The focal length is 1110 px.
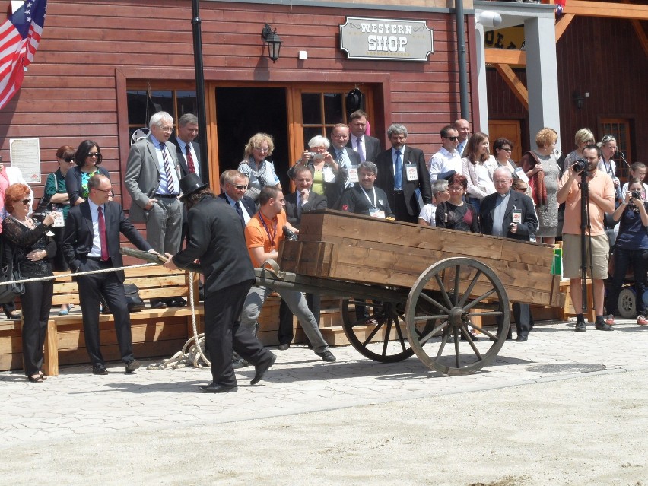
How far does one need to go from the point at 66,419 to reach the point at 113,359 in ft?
10.3

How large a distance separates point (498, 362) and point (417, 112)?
21.0 feet

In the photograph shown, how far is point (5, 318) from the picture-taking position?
10.9 m

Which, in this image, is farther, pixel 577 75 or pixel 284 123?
pixel 577 75

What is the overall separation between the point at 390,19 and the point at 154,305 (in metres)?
6.16

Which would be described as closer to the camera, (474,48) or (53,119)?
(53,119)

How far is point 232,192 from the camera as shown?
33.6 ft

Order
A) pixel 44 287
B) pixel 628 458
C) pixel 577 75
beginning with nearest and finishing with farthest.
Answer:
pixel 628 458
pixel 44 287
pixel 577 75

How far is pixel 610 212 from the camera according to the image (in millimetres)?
12602

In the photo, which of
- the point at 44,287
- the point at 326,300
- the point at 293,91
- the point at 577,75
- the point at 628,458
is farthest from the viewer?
the point at 577,75

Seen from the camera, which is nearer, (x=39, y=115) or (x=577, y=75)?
(x=39, y=115)

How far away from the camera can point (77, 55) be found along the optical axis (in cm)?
1327

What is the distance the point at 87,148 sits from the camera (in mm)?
10930

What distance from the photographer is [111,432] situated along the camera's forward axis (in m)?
7.02

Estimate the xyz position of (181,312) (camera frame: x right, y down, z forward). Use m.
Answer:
(-1.39, 0.68, 10.81)

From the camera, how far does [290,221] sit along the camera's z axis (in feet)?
36.8

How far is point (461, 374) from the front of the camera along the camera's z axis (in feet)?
30.0

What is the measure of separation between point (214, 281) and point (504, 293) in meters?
2.47

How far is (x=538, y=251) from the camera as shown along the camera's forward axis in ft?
31.6

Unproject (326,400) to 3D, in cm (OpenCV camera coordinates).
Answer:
(2, 114, 807)

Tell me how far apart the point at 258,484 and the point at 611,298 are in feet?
28.4

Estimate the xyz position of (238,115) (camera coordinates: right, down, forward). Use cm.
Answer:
(-115, -171, 1488)

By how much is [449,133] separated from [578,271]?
2127mm
